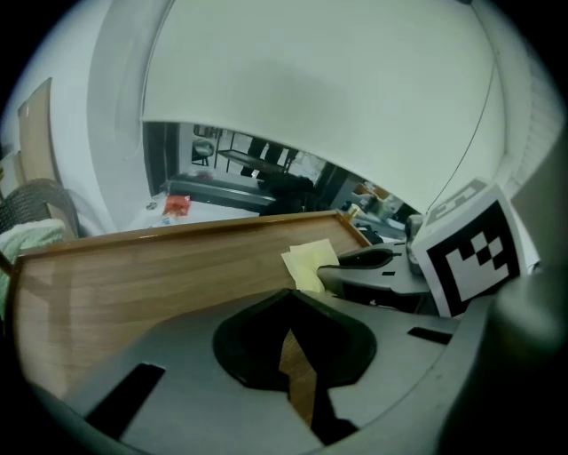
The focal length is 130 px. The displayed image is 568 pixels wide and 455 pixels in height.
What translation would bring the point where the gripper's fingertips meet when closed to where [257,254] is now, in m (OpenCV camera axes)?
(-0.045, -0.015, 0.056)

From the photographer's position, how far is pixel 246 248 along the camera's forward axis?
0.17 meters

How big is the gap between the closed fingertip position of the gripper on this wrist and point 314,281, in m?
0.06

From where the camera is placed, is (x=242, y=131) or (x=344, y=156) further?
(x=344, y=156)

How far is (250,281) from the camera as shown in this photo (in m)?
0.14

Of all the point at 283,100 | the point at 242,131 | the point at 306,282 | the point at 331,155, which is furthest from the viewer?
the point at 331,155

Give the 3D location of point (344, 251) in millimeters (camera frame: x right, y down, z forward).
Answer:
(105, 49, 231)

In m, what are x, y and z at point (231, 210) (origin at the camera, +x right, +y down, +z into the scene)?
(-0.274, -0.070, 0.625)

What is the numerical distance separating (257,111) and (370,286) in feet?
1.58

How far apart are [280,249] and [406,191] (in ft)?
2.71

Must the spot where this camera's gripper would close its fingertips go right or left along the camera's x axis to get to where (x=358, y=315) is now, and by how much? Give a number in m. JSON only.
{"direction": "right", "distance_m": 0.030}

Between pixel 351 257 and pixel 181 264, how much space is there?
0.647 feet

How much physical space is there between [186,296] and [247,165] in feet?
3.96

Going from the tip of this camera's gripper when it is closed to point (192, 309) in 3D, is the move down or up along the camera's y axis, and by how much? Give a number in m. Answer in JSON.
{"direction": "down", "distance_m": 0.026}

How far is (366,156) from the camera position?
1.499ft

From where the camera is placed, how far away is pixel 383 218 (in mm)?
1311

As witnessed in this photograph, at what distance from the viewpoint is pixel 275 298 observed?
90mm

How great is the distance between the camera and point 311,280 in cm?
15.9

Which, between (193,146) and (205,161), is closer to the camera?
(193,146)

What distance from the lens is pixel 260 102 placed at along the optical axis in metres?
0.31

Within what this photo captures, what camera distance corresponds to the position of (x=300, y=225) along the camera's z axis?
0.776ft

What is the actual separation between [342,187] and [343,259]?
0.52m

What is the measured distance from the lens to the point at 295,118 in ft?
1.16

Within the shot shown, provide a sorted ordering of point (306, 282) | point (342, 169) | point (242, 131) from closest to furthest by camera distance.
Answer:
point (306, 282)
point (242, 131)
point (342, 169)

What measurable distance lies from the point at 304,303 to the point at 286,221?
0.497ft

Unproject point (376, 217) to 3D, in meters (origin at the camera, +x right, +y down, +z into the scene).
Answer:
(1.009, -0.082, 1.346)

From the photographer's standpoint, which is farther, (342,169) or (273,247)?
(342,169)
